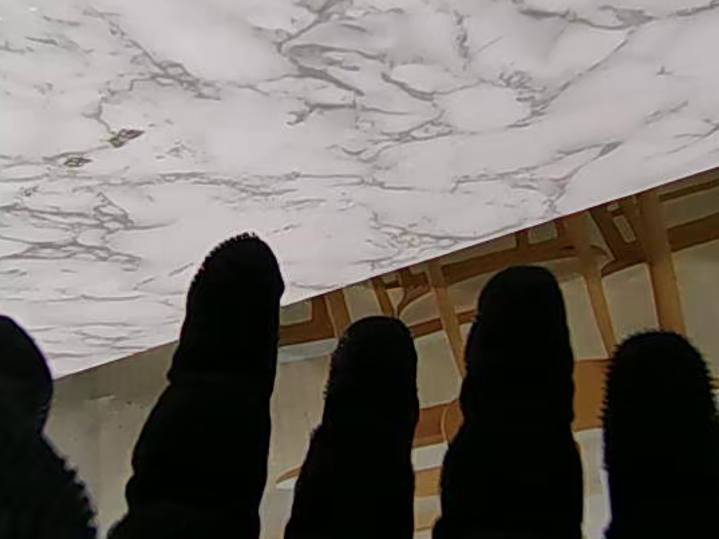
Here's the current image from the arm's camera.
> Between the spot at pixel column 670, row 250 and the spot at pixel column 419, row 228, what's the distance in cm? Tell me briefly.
Close to 30.1 centimetres.
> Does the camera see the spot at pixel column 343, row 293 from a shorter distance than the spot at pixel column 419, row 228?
no
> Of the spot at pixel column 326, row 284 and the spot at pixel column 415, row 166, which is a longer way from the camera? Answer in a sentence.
The spot at pixel column 326, row 284 is the more distant one.
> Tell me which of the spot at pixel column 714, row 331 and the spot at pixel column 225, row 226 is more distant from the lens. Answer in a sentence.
The spot at pixel column 714, row 331 is farther.
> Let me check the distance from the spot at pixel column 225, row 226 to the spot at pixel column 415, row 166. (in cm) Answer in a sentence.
It's about 9.9 centimetres.
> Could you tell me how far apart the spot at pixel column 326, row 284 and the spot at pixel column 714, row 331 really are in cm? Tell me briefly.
Around 32.4 centimetres.
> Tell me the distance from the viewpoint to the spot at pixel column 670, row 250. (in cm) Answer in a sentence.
Its depth is about 63.0 centimetres.
